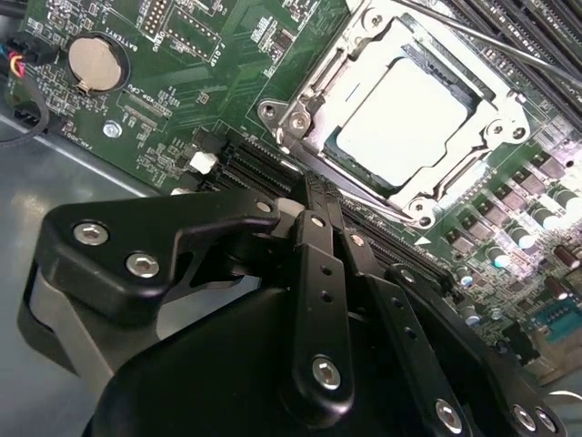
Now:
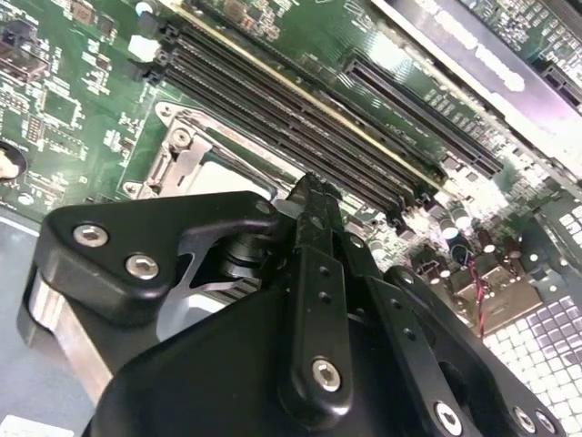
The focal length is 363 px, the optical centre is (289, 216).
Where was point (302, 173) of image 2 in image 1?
[506, 87]
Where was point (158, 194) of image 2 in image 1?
[311, 115]
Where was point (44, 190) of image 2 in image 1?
[141, 116]
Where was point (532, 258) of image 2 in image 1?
out of view
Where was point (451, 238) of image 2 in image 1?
out of view
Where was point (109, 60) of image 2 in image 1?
out of view
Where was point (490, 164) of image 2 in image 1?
out of view
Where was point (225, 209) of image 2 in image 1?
on the gripper
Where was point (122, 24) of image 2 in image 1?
out of view
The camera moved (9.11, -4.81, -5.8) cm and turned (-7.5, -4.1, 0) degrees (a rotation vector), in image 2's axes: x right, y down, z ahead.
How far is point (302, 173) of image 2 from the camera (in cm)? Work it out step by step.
Match in image 1: (506, 87)
Lens distortion: small
Corrected for the turn = (506, 87) rotated by (7.5, 4.1, 0) degrees = (558, 22)
Parallax in x = 558 − 302 = 256 px
Pixels from centre = 558 − 289 = 269 px
Depth = (focal length × move right − pixels from centre × move ahead) ÷ parallax = (363 × 9.11 − 269 × (-5.8)) ÷ 256 = (3306.93 − (-1560.2)) ÷ 256 = 4867.13 ÷ 256 = 19.0 cm
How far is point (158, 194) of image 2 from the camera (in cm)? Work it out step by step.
Match in image 1: (311, 115)
Lens distortion: small
Corrected for the turn = (311, 115) rotated by (7.5, 4.1, 0) degrees = (339, 61)
Parallax in x = 339 − 158 = 181 px
Pixels from centre = 339 − 289 = 50 px
Depth = (focal length × move right − pixels from centre × move ahead) ÷ parallax = (363 × 9.11 − 50 × (-5.8)) ÷ 181 = (3306.93 − (-290)) ÷ 181 = 3596.93 ÷ 181 = 19.9 cm
